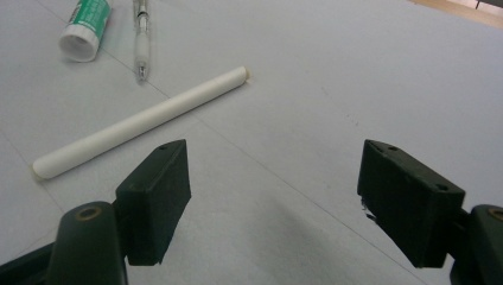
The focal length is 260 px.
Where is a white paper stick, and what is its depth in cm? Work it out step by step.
Pixel: (139, 122)
Endpoints: (34, 173), (245, 70)
Apparent span = √((245 − 34)² + (173 − 70)²) = 235 px
Physical span ≈ 14.5 cm
Distance from the camera = focal length × physical span / apparent span = 260 × 14.5 / 235 = 16.0 cm
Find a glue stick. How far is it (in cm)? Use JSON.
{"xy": [86, 26], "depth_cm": 20.3}
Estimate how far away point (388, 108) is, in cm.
19.3
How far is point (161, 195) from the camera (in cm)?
7.3
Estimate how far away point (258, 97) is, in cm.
19.4
